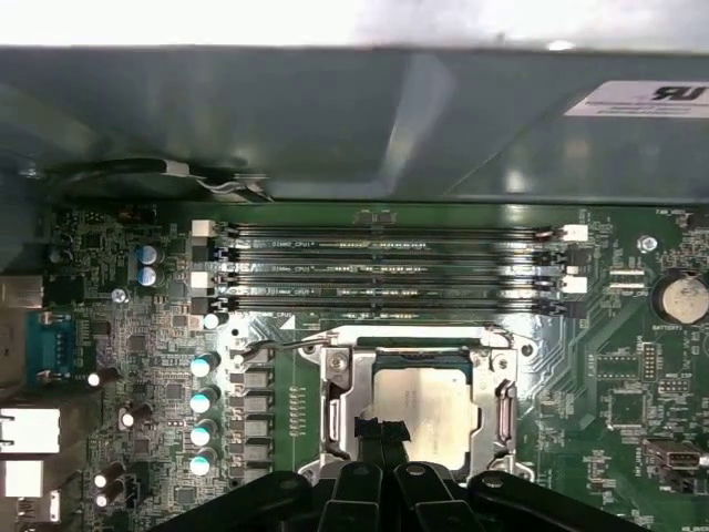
So how far away from us is the cpu located at (438, 411) in this picture (centimetres)? Reply in plain English.
=> 18.4cm.
How far off is the case wall located at (334, 123) from whoever took this picture (centimetres)? Reply in plain English.
=> I'd estimate 10.4cm.
From the camera's point of view, is the point at (535, 40) or the point at (341, 378) farther away? Reply in plain English.
=> I'd go with the point at (341, 378).
Not the pixel distance, the real one: how far is the case wall located at (334, 123) from the cpu located at (438, 411) (centimetres)? Reply in plain English.
=> My estimate is 13.0cm.
Measure how far the point at (163, 377) and the point at (164, 203) are from each other. Measure in centimetres. Reply in plain English.
=> roughly 7.6cm
For the log: distance between the point at (535, 40) and the point at (6, 392) (centimetres)? Reply in plain English.
=> 20.8cm or so.
How distant is the point at (556, 378) from the point at (137, 510) (centimetres)? Reply in plain English.
=> Roughly 19.4cm.
The point at (164, 203) — depth (centimetres)? Reply in plain English.
=> 19.1cm or so.
